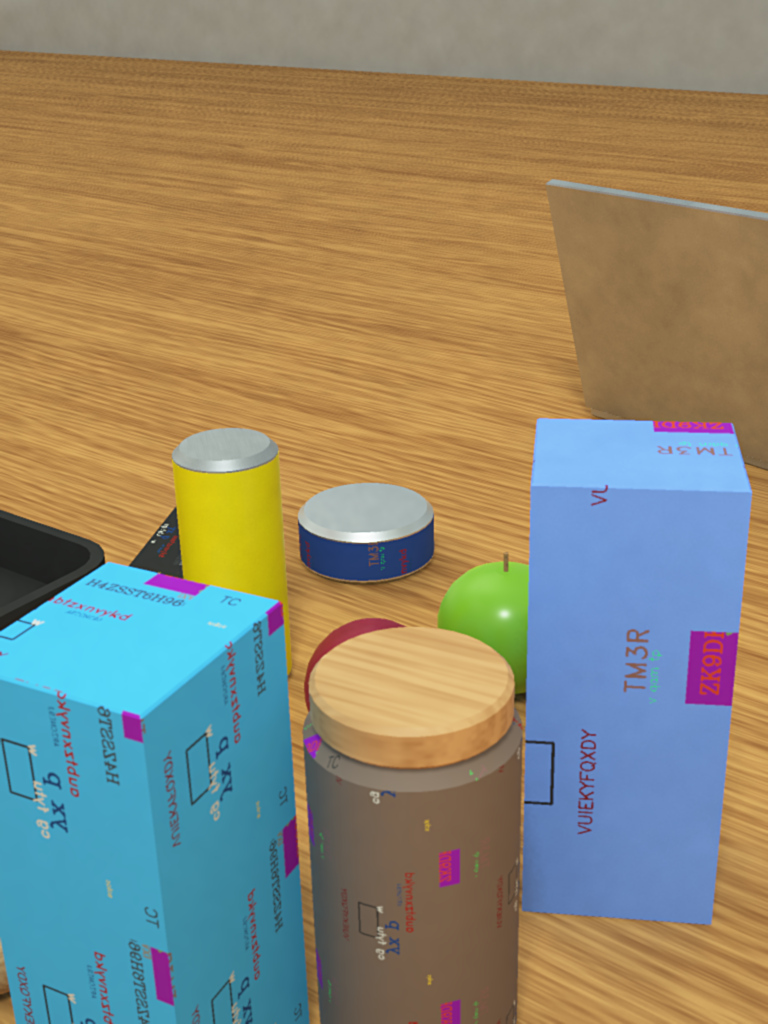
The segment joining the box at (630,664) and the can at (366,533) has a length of 328 mm.
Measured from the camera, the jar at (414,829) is 415 mm away.
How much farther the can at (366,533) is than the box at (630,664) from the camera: 309 mm.
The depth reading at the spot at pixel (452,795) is 412 mm.
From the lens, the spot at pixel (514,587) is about 671 mm away.
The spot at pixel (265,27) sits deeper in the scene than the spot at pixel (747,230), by 2738 mm.
